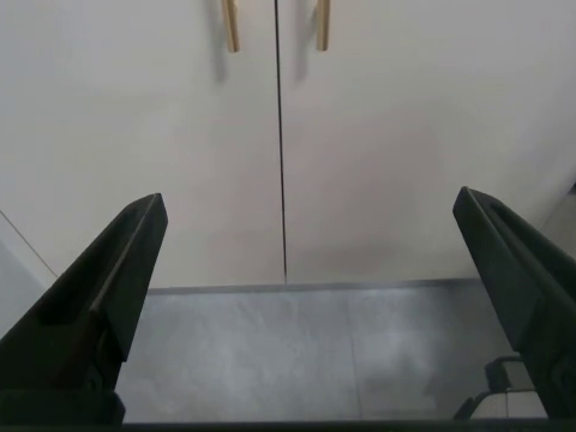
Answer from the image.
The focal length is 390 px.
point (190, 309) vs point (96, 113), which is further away Point (190, 309)
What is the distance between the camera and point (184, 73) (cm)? 38.0 centimetres
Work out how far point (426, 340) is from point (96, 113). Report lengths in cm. 65.1 centimetres
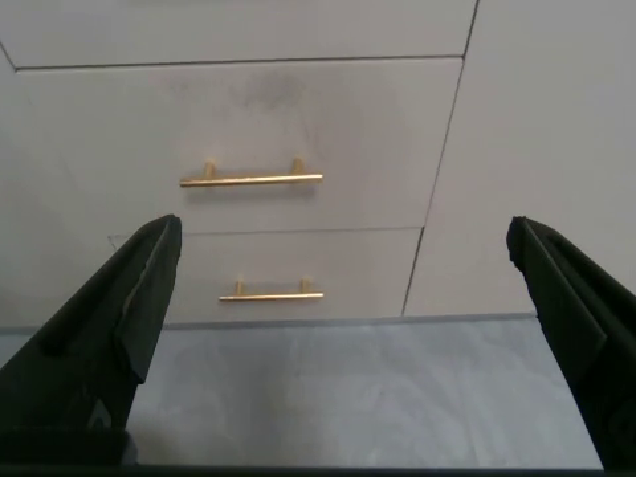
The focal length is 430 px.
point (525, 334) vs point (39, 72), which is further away Point (525, 334)
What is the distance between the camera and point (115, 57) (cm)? 37.0 centimetres
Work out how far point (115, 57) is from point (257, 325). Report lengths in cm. 52.9 centimetres
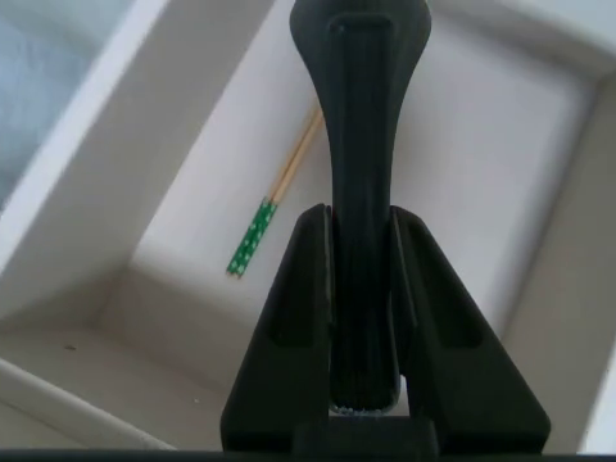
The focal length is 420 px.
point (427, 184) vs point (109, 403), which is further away Point (427, 184)
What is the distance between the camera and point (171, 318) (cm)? 38.2 centimetres
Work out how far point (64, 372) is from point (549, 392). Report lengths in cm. 30.0 centimetres
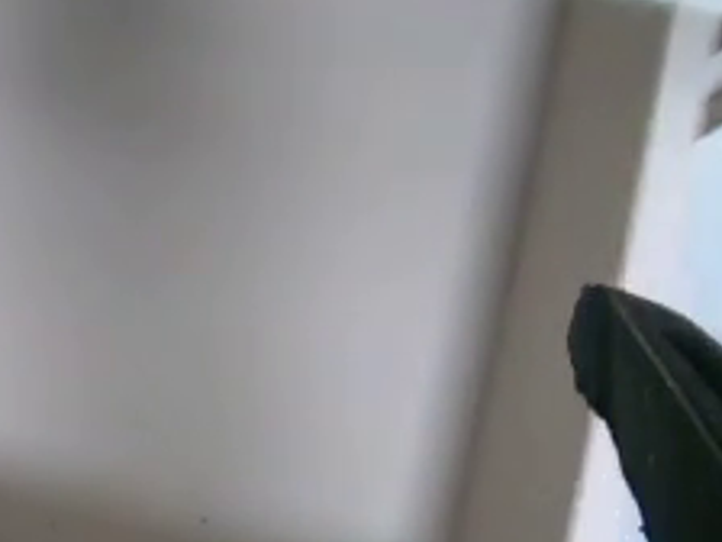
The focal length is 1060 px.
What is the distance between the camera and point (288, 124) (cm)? 57.2 centimetres
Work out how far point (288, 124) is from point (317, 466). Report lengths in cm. 18.0 centimetres
